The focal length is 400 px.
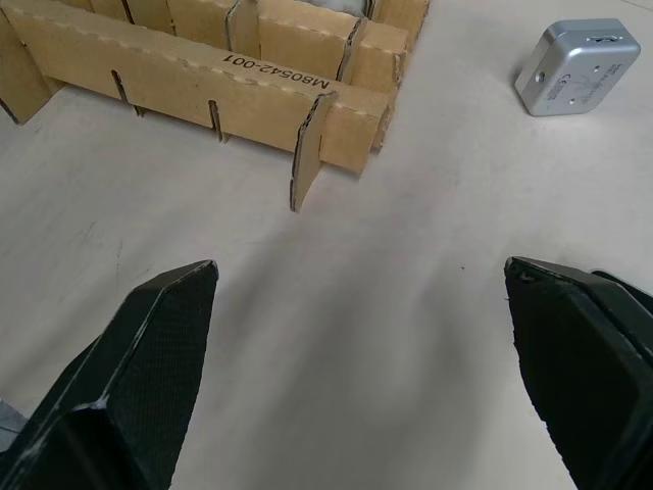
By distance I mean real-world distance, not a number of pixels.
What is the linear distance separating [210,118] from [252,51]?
0.149 ft

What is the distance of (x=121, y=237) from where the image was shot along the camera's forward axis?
176mm

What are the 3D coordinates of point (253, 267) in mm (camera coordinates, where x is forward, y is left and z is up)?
(172, 29, -10)

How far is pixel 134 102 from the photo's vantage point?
196 millimetres

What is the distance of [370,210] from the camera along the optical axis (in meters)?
0.189

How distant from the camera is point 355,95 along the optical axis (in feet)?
0.557

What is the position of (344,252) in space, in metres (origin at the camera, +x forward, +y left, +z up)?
(0.177, -0.010, -0.003)

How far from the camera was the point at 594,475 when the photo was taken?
6.4 cm

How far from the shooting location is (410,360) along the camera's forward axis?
0.508ft

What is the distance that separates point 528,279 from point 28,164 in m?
0.219

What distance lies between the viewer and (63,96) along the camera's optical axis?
0.713 feet

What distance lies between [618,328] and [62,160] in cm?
22.5

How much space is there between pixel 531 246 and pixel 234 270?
13.4 cm

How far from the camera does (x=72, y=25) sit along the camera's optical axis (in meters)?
0.175

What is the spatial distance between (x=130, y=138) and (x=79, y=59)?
40mm

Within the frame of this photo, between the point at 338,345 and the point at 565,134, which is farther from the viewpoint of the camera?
the point at 565,134

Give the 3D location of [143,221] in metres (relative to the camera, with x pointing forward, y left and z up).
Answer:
(0.181, 0.080, 0.011)

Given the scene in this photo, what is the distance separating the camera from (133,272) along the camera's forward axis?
168 mm

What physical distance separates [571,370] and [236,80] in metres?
0.156
